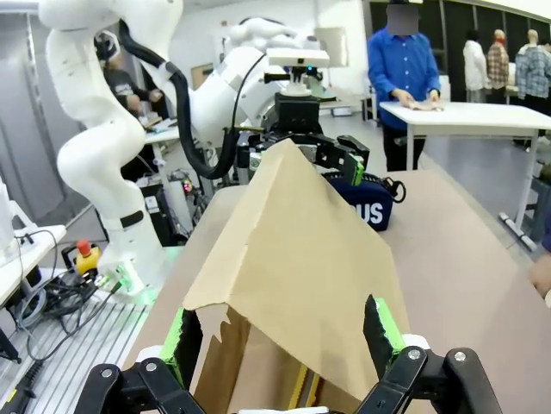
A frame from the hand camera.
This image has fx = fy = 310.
Based on this photo, what's the distance between the spot at (538, 115) and the spot at (143, 392)? (Unit: m)
=> Roughly 2.22 metres.
What's the z-distance of the spot at (97, 223) from the camera? (Unit: m)
=> I'd estimate 2.83 metres.
Find the depth of the spot at (143, 392). (Unit: m)
=> Close to 0.09 metres.
From this vantage point, how far off is the spot at (538, 115)? (Unit: m)
=> The spot at (538, 115) sits about 1.38 metres away.
which of the spot at (58, 112) and the spot at (80, 291) does the camera see from farther away
=> The spot at (58, 112), I'd say.
i need the depth for the spot at (160, 135)
(Unit: m)
=> Its depth is about 2.08 metres.
